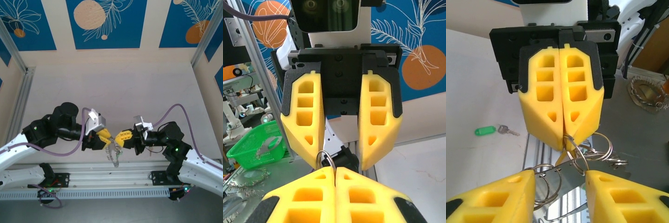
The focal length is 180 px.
Which direction, left or right, aligns the end effector with the green-tagged key @ column 485, row 131?
1: left
2: right
1
How far to go forward till I'm level with the green-tagged key @ column 485, row 131?
1: 29.8 centimeters
2: 62.2 centimeters
1
